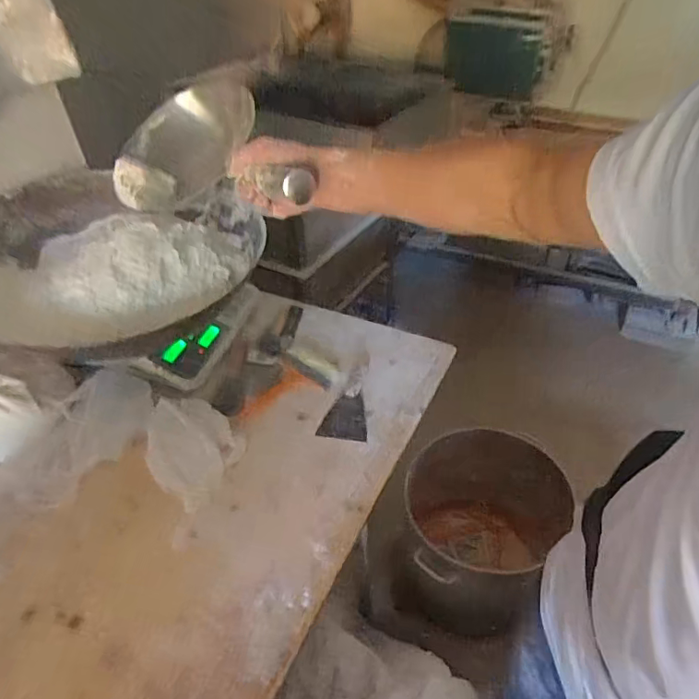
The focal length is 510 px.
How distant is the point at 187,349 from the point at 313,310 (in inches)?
11.09

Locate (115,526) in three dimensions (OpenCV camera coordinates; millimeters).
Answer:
(-351, 270, 800)

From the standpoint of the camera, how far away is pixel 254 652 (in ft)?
2.142

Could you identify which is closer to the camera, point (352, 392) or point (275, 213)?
point (275, 213)

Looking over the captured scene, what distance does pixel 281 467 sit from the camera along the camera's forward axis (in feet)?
2.817

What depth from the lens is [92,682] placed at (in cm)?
65.0

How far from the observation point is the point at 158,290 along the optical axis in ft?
2.945

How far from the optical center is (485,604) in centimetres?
134.8

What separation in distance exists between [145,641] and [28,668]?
0.462 ft

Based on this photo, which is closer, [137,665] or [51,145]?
[137,665]

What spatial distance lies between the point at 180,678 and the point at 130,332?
52.1 centimetres

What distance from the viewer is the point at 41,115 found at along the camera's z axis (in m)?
0.983

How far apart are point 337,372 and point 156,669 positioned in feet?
1.843

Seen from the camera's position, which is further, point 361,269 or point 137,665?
point 361,269

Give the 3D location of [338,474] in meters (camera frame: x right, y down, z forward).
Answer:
(-0.015, 0.207, 0.840)

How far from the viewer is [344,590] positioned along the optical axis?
1.338 m

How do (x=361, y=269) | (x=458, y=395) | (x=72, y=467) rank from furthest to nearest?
(x=361, y=269), (x=458, y=395), (x=72, y=467)

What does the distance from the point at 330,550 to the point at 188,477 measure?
0.862 feet

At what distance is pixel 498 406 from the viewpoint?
6.755 feet

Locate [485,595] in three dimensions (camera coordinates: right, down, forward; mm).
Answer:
(377, 681, 1354)

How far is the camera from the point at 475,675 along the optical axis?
4.071 ft

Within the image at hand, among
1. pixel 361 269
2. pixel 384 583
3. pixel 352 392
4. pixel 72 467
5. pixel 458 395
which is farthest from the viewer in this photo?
pixel 361 269

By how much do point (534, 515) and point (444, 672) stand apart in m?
0.619
